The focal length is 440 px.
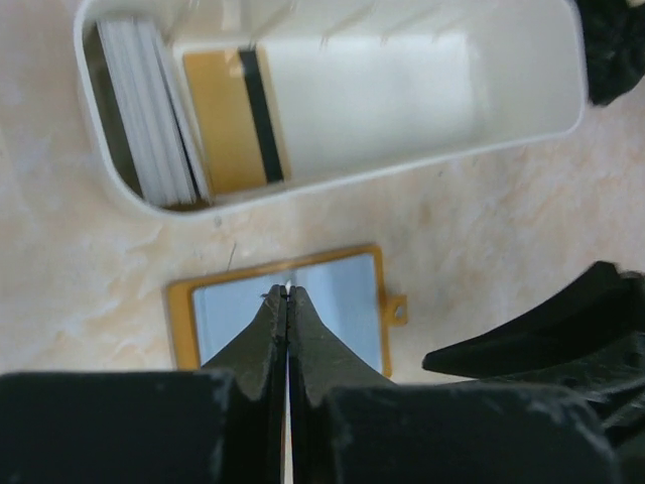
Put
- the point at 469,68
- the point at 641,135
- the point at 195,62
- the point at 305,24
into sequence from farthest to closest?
the point at 641,135 → the point at 469,68 → the point at 305,24 → the point at 195,62

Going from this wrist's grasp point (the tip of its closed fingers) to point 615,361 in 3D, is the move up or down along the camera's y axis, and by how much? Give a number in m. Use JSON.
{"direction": "down", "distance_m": 0.037}

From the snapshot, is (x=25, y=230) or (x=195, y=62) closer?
(x=25, y=230)

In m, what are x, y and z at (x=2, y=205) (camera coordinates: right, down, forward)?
(-0.162, -0.019, 0.206)

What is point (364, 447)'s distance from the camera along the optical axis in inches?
1.20

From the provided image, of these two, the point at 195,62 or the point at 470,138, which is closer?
the point at 195,62

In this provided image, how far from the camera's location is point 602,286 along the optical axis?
9.43 inches

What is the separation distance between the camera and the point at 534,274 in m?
0.443

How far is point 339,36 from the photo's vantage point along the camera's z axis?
31.0 centimetres

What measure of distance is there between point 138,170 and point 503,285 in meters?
0.346

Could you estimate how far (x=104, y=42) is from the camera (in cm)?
18.0

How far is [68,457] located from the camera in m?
0.029

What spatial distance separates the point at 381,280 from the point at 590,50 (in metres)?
0.331

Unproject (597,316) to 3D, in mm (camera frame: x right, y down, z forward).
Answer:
(147, 40, 244)

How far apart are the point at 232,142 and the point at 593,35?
1.262ft

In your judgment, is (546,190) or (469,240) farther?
(546,190)

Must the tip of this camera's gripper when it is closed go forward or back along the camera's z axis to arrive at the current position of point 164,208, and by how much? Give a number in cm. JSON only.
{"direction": "forward", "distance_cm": 4.9}

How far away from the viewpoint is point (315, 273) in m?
0.300

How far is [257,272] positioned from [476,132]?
0.238 meters

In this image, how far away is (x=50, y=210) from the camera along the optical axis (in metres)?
0.218

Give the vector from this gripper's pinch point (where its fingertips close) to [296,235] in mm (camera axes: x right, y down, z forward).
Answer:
(-6, -24, 150)

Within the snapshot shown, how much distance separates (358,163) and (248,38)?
0.115m

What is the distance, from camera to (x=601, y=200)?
504mm

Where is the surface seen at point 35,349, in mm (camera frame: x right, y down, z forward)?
(-151, 57, 216)

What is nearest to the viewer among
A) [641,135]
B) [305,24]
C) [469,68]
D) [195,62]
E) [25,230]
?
[25,230]

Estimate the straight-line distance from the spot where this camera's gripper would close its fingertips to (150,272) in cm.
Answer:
13.2

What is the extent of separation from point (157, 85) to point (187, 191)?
0.165 ft
